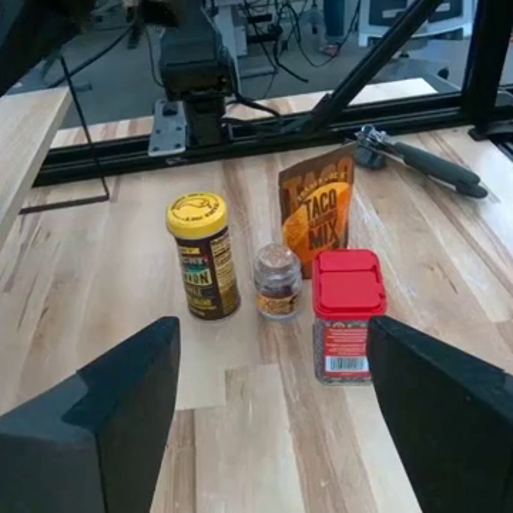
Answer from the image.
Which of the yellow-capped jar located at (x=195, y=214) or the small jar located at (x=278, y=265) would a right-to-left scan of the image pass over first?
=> the small jar
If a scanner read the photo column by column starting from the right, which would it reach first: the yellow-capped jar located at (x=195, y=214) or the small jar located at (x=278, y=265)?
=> the small jar
